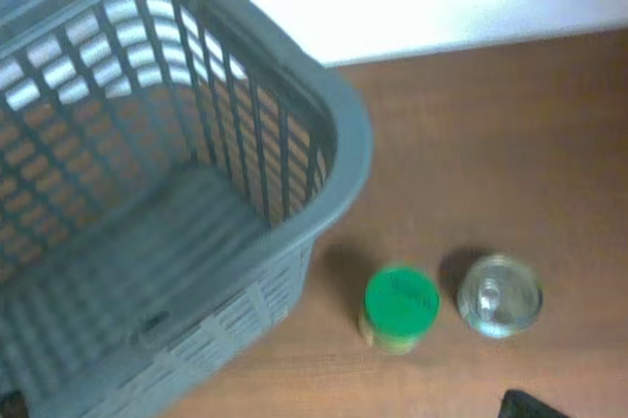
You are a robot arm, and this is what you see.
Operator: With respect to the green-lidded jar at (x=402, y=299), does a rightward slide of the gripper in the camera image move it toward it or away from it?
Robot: toward it
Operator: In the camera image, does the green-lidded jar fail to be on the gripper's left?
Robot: yes
